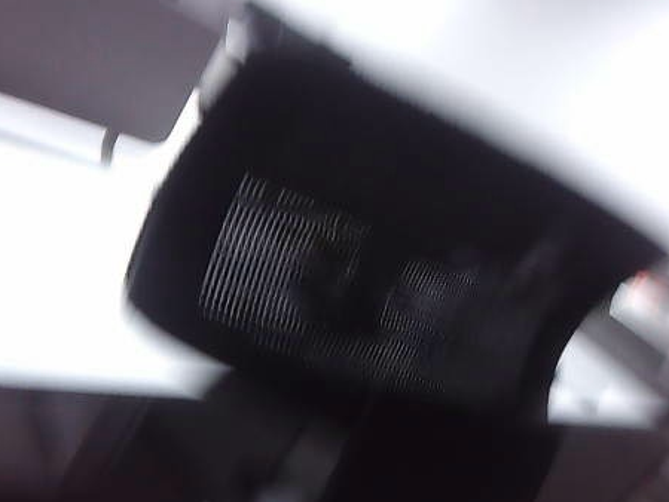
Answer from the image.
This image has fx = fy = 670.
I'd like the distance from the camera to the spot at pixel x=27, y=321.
713 mm

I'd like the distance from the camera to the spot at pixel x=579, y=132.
2439 mm

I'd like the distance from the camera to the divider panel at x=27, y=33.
1164 mm

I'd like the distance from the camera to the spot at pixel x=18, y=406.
650 mm

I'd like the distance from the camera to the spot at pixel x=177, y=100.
1382 mm

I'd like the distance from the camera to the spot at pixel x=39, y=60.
1201 mm

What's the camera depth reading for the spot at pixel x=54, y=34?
1186 mm

